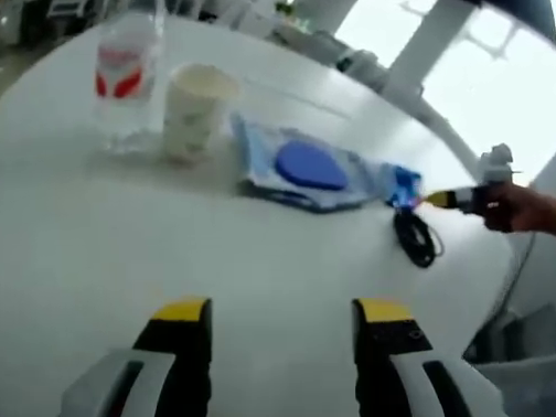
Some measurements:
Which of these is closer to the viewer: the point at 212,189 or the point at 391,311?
The point at 391,311
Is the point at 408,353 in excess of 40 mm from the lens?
Yes
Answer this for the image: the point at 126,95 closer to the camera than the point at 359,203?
Yes
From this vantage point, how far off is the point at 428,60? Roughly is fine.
1939 mm
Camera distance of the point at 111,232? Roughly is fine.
142 mm
